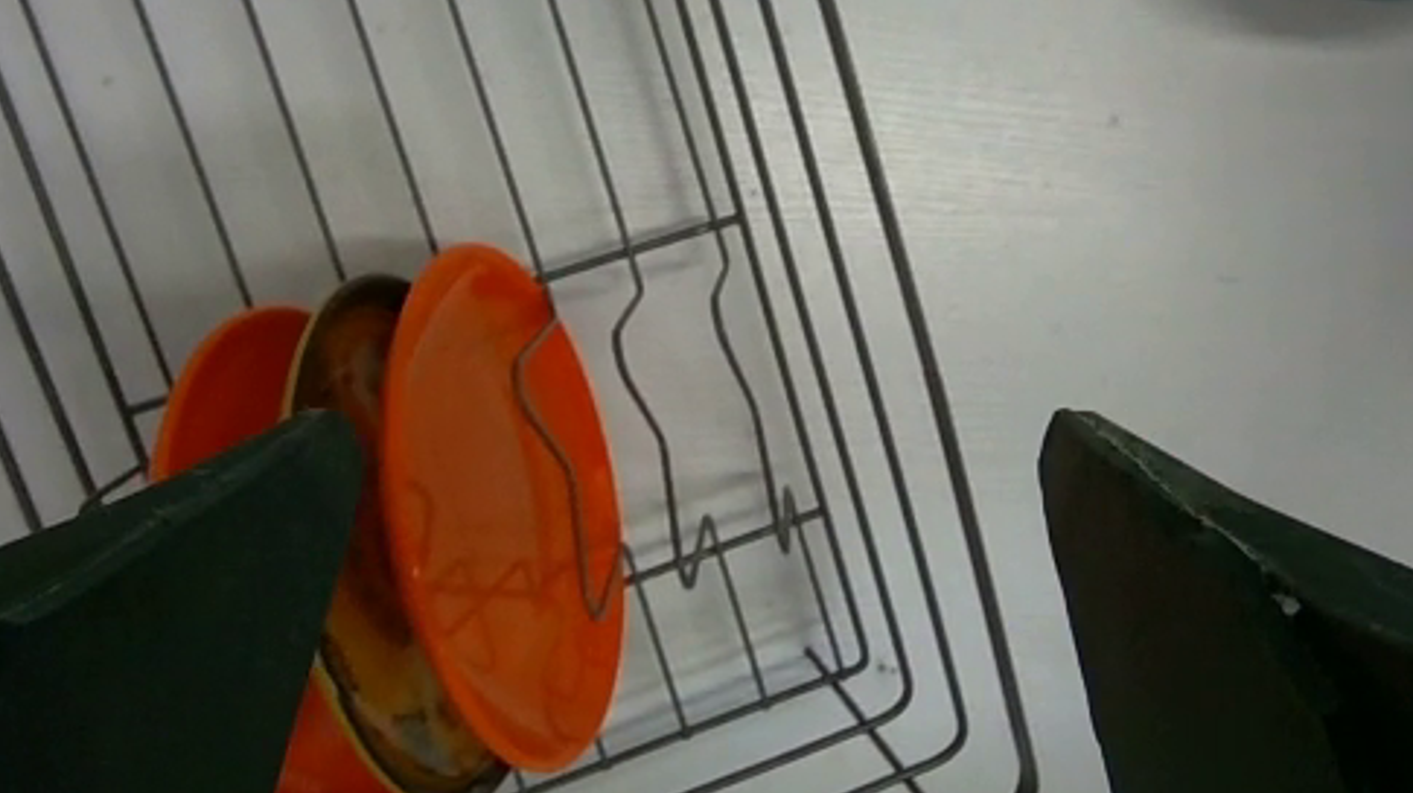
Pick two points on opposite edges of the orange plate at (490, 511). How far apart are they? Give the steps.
True size ~ 14.1 cm
Edges: (460, 246), (542, 770)
Size in pixels = sqrt((542 - 460)**2 + (770 - 246)**2) = 530 px
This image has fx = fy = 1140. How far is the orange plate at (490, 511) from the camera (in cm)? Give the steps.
Depth = focal length * true size / size in pixels = 1140 * 14.1 / 530 = 30.3 cm
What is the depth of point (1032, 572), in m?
0.45
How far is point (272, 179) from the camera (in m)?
0.37
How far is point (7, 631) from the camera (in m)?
0.08
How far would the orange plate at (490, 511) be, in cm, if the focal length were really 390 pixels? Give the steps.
Depth = focal length * true size / size in pixels = 390 * 14.1 / 530 = 10.4 cm
